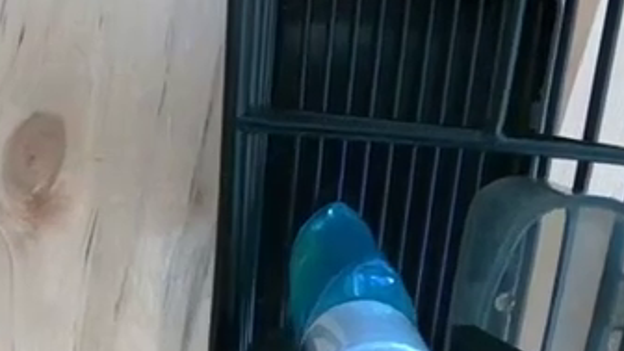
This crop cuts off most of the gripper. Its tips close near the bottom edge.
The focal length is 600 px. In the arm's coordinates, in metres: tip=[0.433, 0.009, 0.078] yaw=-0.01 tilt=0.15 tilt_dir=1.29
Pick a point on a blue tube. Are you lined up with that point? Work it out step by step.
Blue tube: pixel (351, 348)
Where the gripper would land: (384, 346)
Offset right in the picture ~ -0.008 m
Offset up in the picture ~ 0.009 m
Picture right, in the arm's axes = (cos(yaw), sin(yaw)) = (cos(-0.01), sin(-0.01)) = (1.000, -0.010)
Picture up, in the arm's axes = (-sin(yaw), cos(yaw)) = (0.010, 1.000)
Move = offset right * picture right + offset up * picture up = -0.008 * (1.000, -0.010) + 0.009 * (0.010, 1.000) = (-0.008, 0.009) m
Target = tip + move = (0.433, 0.009) + (-0.008, 0.009) = (0.425, 0.018) m
Length of the move = sqrt((-0.008)**2 + 0.009**2) = 0.012 m
Lined up (within 0.02 m)? 0.012 < 0.02, so yes
